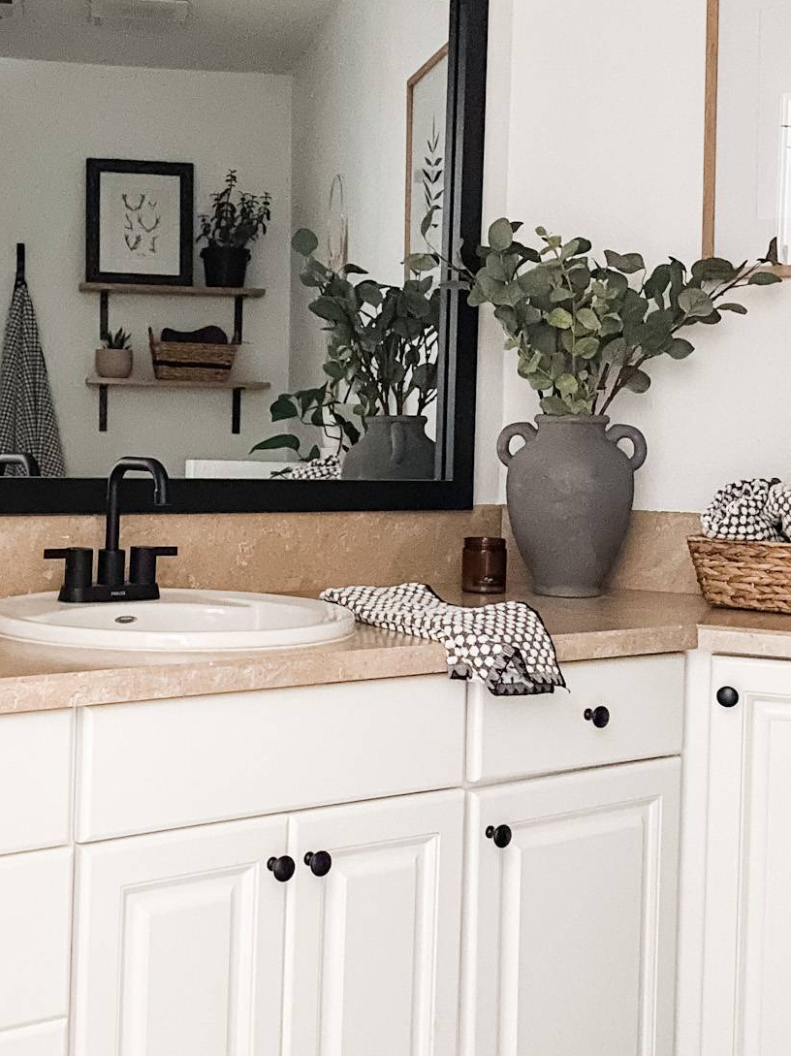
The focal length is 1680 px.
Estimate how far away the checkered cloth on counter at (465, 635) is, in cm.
212.5
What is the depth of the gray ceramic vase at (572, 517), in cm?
273.8
